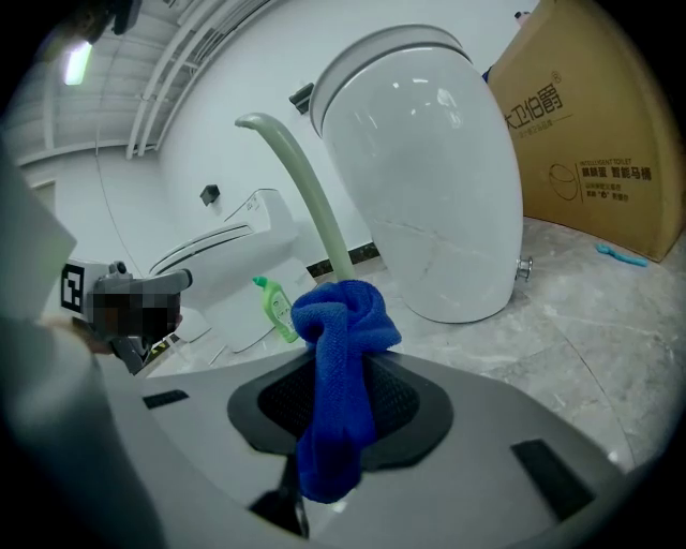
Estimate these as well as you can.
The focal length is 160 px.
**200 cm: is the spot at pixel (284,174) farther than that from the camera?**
No.

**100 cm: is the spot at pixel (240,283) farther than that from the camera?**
No.

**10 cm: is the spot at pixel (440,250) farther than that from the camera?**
Yes.

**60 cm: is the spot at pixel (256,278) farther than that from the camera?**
No.

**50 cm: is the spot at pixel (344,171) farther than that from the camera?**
No.

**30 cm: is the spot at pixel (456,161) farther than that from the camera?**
No.

